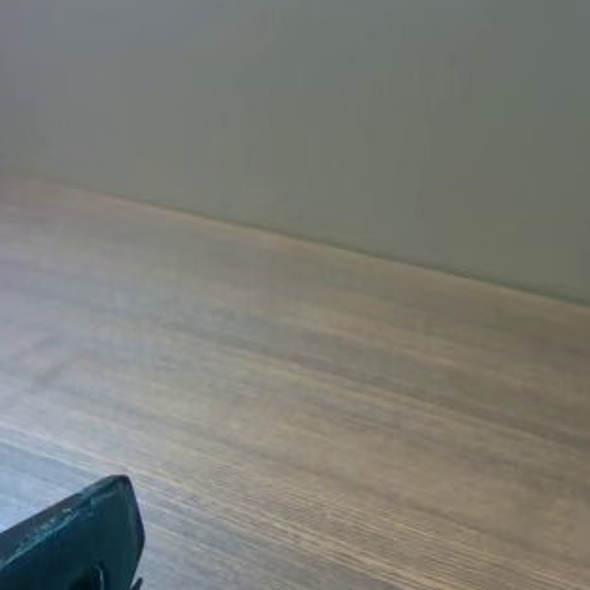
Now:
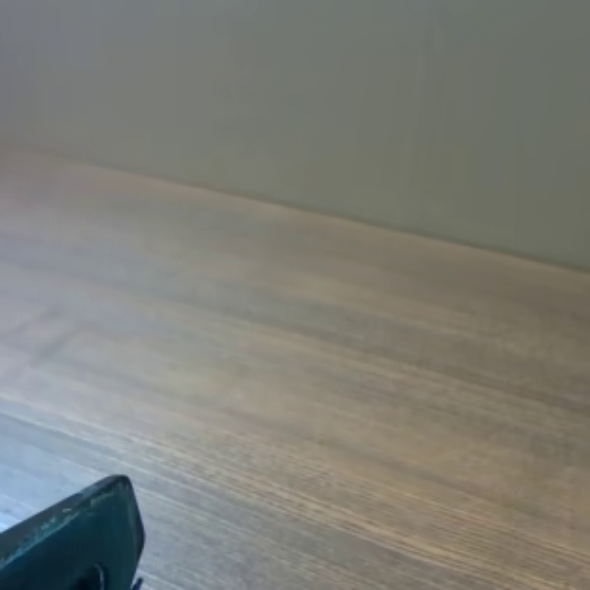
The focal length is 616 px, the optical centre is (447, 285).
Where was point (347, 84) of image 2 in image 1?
[345, 117]
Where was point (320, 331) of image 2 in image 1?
[316, 361]
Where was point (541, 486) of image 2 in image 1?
[534, 518]
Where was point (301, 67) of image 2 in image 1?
[301, 100]
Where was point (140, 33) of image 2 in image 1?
[144, 65]
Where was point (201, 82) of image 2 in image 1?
[202, 113]
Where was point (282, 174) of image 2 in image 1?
[280, 204]
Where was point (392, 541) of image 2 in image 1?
[386, 573]
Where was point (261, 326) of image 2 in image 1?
[258, 355]
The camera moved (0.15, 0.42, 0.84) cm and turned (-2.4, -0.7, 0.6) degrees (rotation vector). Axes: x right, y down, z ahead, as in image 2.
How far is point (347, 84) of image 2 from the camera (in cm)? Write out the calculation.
Match in image 1: (345, 117)
Lens distortion: small
Without the rotation = (345, 117) rotated by (2.4, 0.7, -0.6) degrees = (350, 90)
Shift in y = 90 - 84 = 6 px, too small to triangulate
Depth ≈ 61.0 cm
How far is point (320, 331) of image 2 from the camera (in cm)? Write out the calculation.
Match in image 1: (316, 361)
Lens distortion: small
Without the rotation = (316, 361) rotated by (2.4, 0.7, -0.6) degrees = (325, 336)
Shift in x = 325 - 320 = 5 px, too small to triangulate
Depth ≈ 47.0 cm
